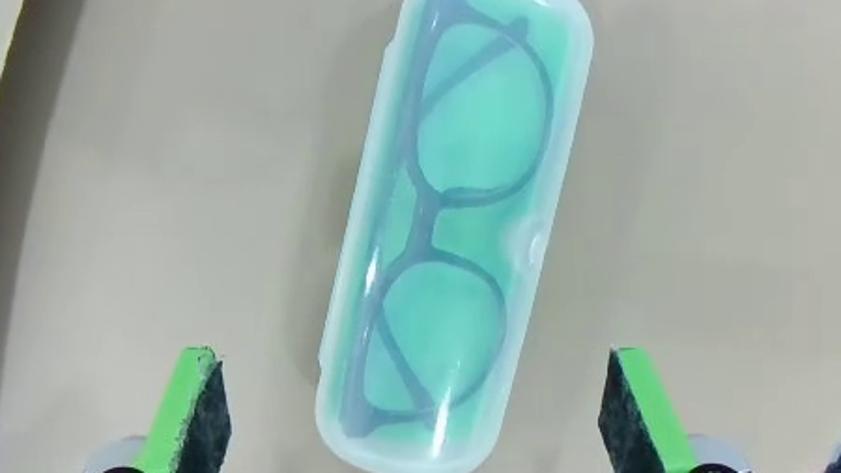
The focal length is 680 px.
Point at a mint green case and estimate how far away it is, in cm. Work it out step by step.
Location: (455, 217)
Edge pixels: (352, 200), (547, 245)
Span in the image = √((547 - 352)² + (245 - 200)²) = 200 px
Real span ≈ 6.5 cm
Distance = focal length · real span / span in the image = 680 · 6.5 / 200 = 22.1 cm
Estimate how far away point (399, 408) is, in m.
0.211
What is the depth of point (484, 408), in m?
0.221
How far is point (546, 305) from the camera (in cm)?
23.4
